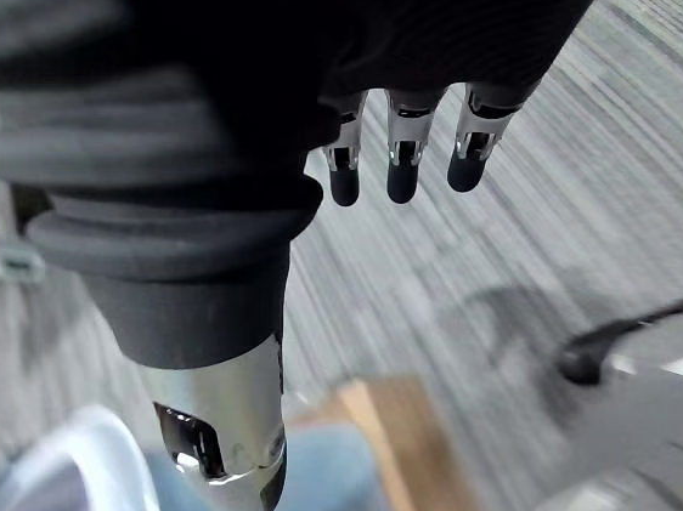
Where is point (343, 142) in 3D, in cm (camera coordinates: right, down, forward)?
(0.1, -4.7, 15.7)

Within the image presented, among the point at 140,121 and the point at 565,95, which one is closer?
the point at 140,121

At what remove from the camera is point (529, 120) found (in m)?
0.606

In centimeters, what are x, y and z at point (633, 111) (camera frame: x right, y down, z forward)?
(42.3, -20.9, 54.2)

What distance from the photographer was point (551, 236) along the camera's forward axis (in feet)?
1.811

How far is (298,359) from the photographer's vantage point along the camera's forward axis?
71.2 centimetres

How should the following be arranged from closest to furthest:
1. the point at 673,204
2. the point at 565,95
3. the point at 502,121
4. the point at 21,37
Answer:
the point at 21,37
the point at 502,121
the point at 673,204
the point at 565,95

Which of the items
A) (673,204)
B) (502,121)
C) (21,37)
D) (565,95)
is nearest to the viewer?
(21,37)

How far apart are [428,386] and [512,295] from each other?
7.63 inches

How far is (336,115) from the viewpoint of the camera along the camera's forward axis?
69mm

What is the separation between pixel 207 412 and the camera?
0.069m

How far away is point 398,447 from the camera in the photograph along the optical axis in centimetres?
57.4

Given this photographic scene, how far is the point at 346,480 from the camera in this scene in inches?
16.76

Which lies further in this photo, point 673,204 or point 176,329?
point 673,204

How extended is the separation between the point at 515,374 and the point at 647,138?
38.2 cm

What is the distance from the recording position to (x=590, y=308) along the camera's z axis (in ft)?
1.663

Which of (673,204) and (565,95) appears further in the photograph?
(565,95)

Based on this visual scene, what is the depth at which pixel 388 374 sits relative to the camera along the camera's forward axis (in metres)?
0.617

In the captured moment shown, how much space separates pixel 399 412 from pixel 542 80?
0.586 meters

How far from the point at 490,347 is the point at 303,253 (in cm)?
39.8

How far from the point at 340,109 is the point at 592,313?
1.762ft

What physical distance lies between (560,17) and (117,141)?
8.6cm

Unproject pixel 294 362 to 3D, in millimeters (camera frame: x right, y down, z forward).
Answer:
(-92, 211, 716)
